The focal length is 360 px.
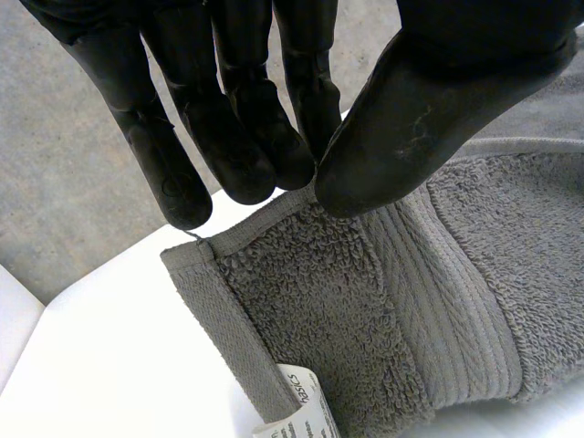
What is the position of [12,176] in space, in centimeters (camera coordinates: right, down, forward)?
(-45.5, -7.4, 57.6)

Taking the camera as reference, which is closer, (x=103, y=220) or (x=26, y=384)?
(x=26, y=384)

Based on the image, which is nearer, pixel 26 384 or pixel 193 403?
pixel 193 403

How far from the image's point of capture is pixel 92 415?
0.34 metres

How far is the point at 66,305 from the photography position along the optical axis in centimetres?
58.2

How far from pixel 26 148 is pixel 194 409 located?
521 mm

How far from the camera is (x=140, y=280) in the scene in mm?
540

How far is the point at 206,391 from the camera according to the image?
31.5 cm

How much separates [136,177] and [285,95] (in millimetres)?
325

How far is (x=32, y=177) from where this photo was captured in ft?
1.92

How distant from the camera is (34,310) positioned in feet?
1.97

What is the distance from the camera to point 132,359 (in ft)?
1.28

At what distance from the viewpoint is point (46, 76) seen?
22.00 inches

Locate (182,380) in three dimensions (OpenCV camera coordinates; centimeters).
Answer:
(-10.4, 15.0, 33.5)

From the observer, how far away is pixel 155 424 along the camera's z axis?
0.30 m

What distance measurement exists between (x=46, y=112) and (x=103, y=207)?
0.572 ft

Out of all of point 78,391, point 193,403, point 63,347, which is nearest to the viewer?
point 193,403

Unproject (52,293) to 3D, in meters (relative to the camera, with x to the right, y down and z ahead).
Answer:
(-0.435, 0.129, 0.642)

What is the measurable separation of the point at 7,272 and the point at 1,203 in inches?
4.65

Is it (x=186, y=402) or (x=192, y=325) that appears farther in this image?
(x=192, y=325)

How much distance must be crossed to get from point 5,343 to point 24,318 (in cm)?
6.9

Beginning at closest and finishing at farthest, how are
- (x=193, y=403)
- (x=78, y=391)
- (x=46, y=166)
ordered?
1. (x=193, y=403)
2. (x=78, y=391)
3. (x=46, y=166)

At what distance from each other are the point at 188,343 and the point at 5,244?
442 millimetres
